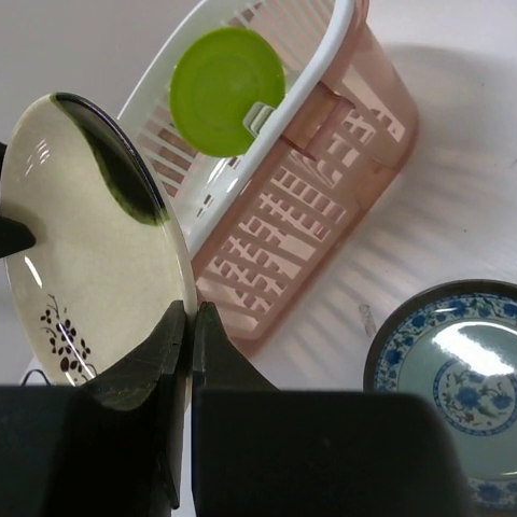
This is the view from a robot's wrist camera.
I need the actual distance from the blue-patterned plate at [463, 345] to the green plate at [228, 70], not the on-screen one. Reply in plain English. Looks like 38.1 centimetres.
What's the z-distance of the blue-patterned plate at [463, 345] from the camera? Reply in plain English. Maybe 30.2 centimetres.
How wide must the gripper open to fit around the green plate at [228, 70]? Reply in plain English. roughly 14.5 centimetres
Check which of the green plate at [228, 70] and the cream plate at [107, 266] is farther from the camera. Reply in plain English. The more distant is the green plate.
